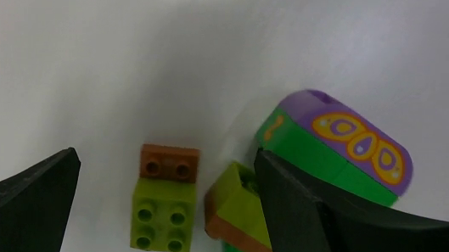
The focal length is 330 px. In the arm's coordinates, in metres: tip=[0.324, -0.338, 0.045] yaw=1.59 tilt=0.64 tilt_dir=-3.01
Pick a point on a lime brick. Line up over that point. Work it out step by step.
Lime brick: at (163, 204)
Going straight down, the gripper lands at: (172, 135)
Offset right in the image ≈ -0.003 m
Offset up in the image ≈ -0.028 m
Image right, in the arm's axes = (cos(yaw), sin(yaw)) = (cos(1.59), sin(1.59)) = (-0.019, 1.000)
Image up, in the arm's axes = (-sin(yaw), cos(yaw)) = (-1.000, -0.019)
Move = offset right * image right + offset up * image up = -0.003 * (-0.019, 1.000) + (-0.028) * (-1.000, -0.019) = (0.028, -0.002) m
New position = tip + move = (0.324, -0.338) + (0.028, -0.002) = (0.352, -0.340) m
Distance to move = sqrt(0.028^2 + (-0.002)^2) = 0.028 m
Lined up to begin with (within 0.02 m)? 0.028 >= 0.02, so no
